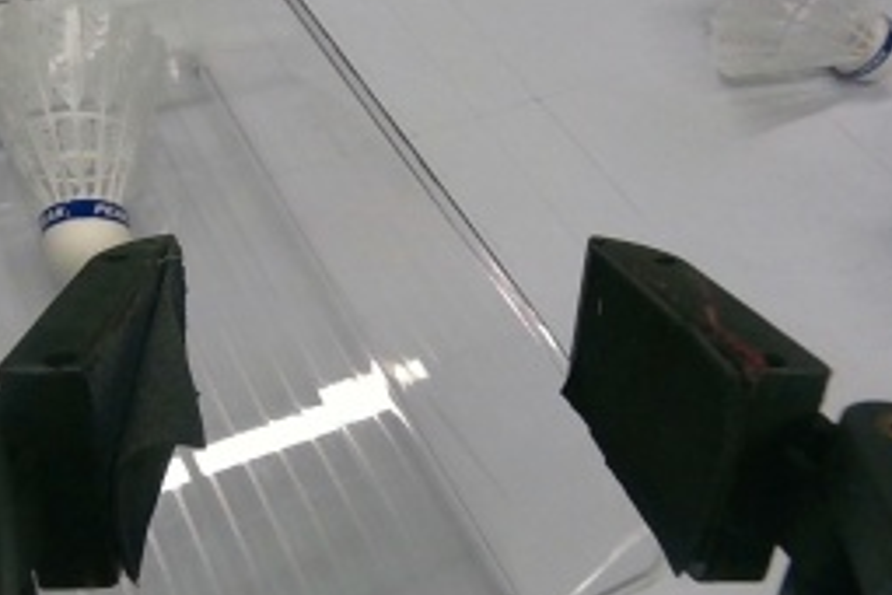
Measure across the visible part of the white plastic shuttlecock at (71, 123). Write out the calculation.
Actual size ≈ 5.0 cm
Opposite edges: (11, 152), (160, 82)
Size in pixels = √((160 - 11)² + (152 - 82)²) = 165 px
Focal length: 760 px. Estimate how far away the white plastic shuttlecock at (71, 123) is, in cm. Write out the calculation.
Depth = focal length · actual size / size in pixels = 760 · 5.0 / 165 = 23.0 cm
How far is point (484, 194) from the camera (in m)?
0.283
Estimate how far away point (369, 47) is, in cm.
32.1
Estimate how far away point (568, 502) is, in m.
0.221
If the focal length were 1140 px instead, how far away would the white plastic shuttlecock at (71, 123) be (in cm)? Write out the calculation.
Depth = focal length · actual size / size in pixels = 1140 · 5.0 / 165 = 34.5 cm
